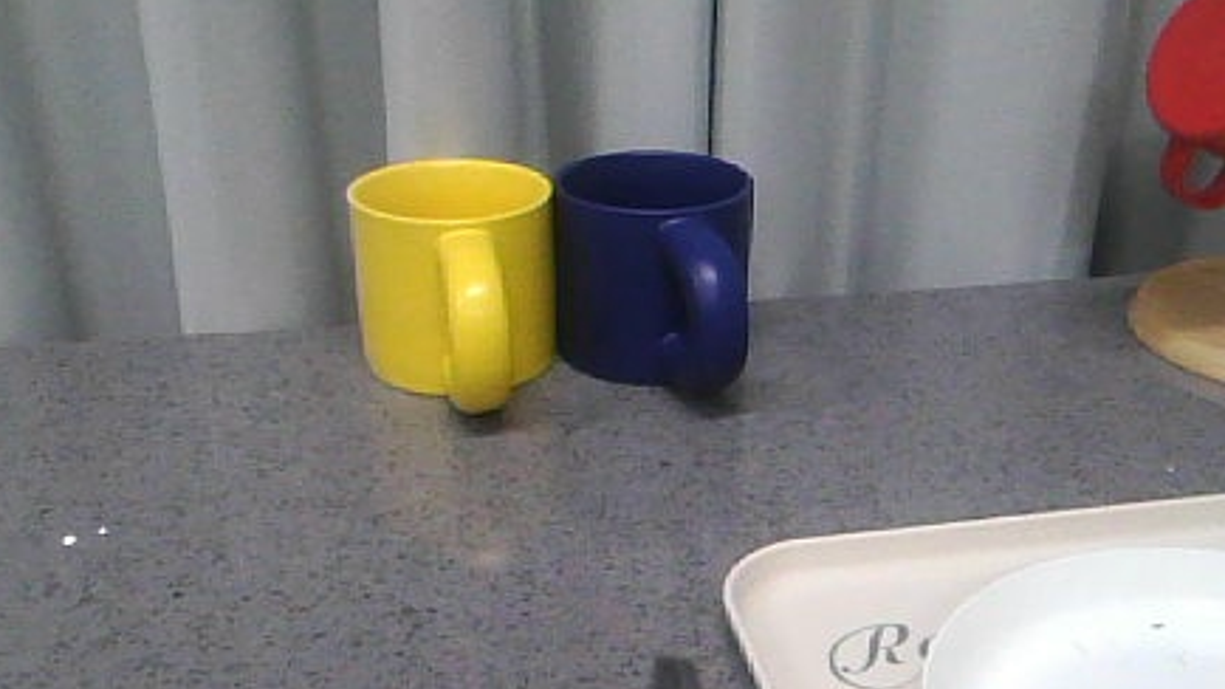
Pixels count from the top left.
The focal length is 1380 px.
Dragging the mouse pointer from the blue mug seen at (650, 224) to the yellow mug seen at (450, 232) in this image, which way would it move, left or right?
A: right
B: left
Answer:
B
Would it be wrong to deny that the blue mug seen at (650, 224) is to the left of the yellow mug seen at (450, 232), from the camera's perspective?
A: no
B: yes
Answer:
A
